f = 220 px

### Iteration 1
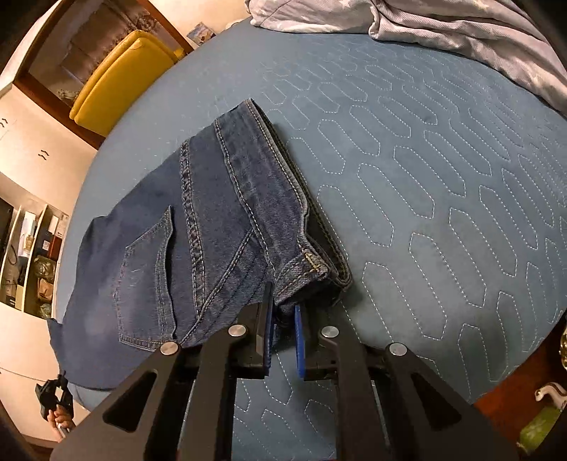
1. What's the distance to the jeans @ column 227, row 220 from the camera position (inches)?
6.1

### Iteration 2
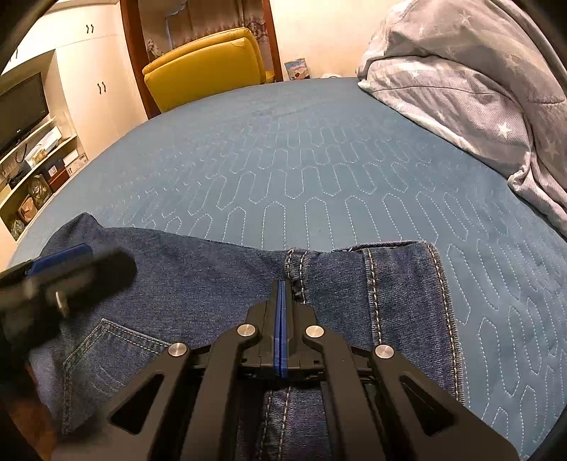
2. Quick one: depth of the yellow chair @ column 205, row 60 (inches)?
39.0

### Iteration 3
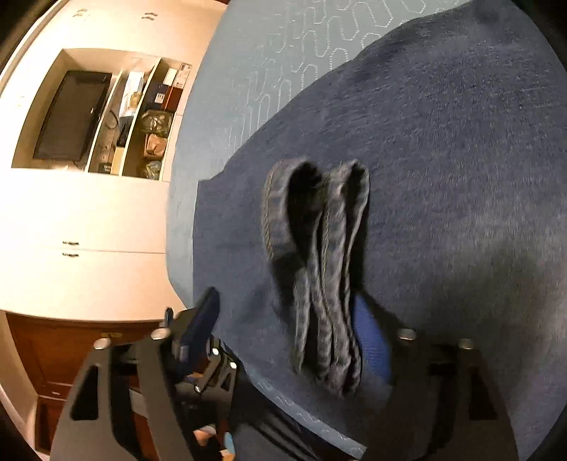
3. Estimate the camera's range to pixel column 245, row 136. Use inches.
10.9
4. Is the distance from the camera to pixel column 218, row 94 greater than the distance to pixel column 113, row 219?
Nope
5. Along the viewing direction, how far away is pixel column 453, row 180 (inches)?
3.5
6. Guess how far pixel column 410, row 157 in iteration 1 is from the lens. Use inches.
5.5
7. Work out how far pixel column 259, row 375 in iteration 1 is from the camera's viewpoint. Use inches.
2.6

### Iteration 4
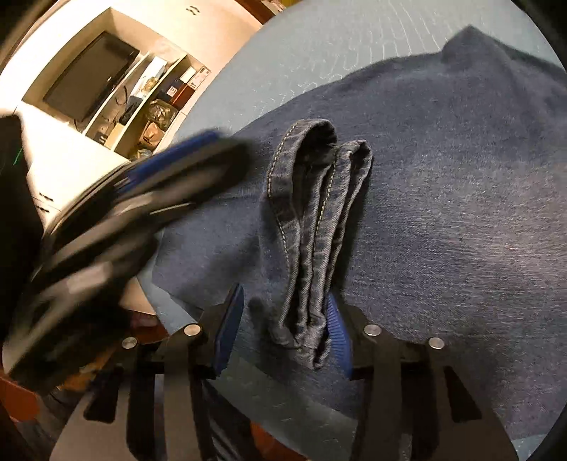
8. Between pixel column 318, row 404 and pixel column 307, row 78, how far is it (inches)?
15.6
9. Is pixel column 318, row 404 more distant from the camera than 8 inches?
Nope
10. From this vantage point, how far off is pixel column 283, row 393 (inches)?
5.7

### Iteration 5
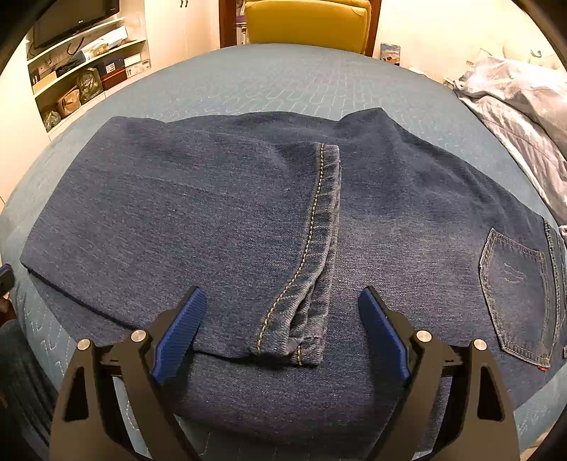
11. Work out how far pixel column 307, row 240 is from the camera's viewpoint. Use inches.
4.6
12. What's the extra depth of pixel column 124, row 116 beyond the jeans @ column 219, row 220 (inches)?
6.5
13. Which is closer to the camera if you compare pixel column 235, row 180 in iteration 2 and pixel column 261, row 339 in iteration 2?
pixel column 261, row 339 in iteration 2
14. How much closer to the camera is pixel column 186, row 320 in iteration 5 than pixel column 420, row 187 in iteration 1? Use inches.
2.0
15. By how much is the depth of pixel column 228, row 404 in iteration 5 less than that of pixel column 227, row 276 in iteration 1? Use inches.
2.9
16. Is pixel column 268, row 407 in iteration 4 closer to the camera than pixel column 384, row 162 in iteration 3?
Nope
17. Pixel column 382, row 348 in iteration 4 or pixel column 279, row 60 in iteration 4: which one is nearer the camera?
pixel column 382, row 348 in iteration 4
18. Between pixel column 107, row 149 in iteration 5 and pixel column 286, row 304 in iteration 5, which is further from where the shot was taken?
pixel column 107, row 149 in iteration 5
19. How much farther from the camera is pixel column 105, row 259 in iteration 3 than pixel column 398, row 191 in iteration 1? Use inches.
37.5
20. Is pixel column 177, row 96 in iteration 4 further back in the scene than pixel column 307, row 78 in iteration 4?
Yep
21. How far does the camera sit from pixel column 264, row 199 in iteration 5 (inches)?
5.3
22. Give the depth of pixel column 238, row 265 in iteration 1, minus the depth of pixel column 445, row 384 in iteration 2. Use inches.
3.2
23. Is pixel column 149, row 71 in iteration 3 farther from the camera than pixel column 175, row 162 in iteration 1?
Yep
